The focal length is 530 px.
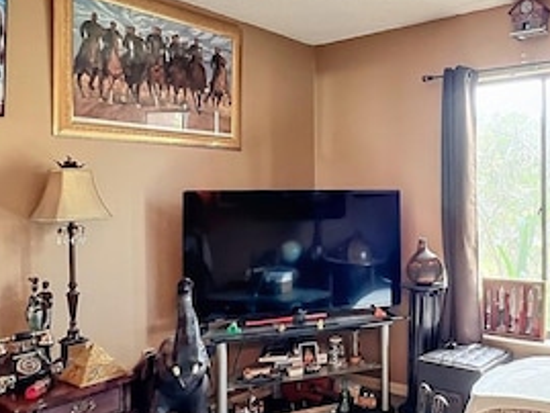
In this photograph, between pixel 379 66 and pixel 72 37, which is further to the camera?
pixel 379 66

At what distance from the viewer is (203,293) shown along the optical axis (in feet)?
10.6

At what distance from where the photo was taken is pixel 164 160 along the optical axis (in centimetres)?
342

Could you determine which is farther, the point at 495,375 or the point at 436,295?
the point at 436,295

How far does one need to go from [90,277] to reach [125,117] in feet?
2.86

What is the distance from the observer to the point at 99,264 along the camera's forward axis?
3.19 metres

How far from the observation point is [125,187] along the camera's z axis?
3.29 meters

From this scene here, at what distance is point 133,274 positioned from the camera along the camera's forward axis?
331cm

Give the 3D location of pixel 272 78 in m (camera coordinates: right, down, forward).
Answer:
(0.03, -0.90, 3.87)

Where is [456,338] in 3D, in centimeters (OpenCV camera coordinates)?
(112, 81, 313)

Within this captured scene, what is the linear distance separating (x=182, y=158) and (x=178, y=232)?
0.44m

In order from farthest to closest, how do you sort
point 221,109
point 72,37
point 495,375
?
point 221,109, point 72,37, point 495,375

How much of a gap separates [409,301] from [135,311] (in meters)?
1.57

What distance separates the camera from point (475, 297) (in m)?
3.09

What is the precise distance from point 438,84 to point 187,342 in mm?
2142

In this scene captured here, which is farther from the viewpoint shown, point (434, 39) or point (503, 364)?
point (434, 39)

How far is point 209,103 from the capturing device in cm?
357

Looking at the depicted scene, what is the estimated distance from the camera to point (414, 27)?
3.50 meters

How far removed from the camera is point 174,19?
3.39 meters

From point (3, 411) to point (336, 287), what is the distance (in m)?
1.67

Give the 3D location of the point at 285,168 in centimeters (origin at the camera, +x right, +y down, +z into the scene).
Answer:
(12, -27, 396)

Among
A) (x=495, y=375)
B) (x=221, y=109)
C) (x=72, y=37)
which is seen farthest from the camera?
(x=221, y=109)

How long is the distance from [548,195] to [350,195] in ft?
4.01
